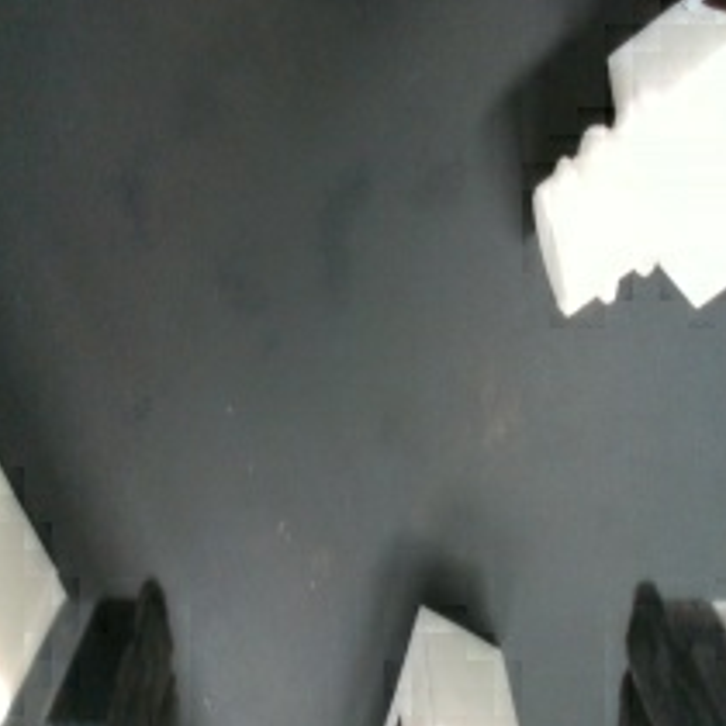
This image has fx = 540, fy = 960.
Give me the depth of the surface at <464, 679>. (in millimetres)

Roughly 172 millimetres.

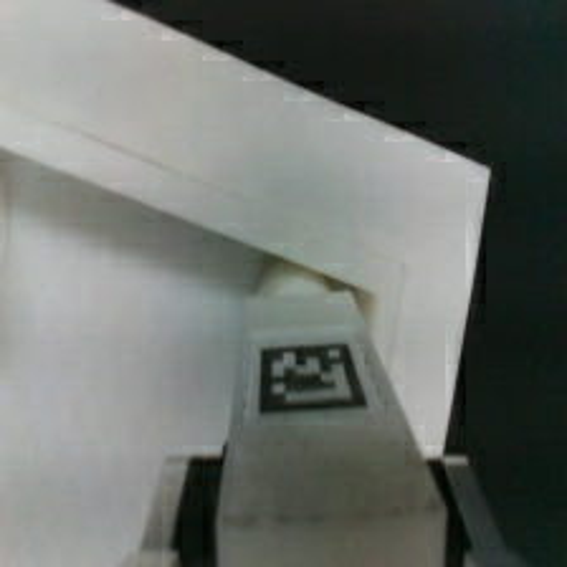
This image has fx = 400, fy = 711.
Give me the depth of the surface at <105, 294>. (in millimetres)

Roughly 138 millimetres.

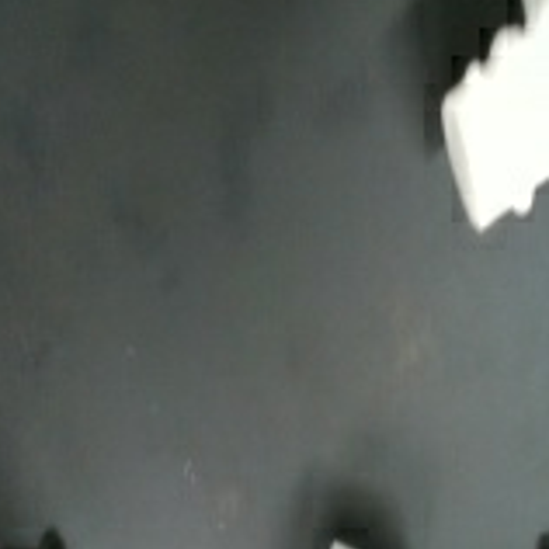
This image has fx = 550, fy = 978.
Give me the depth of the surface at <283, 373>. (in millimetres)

Roughly 160 millimetres.

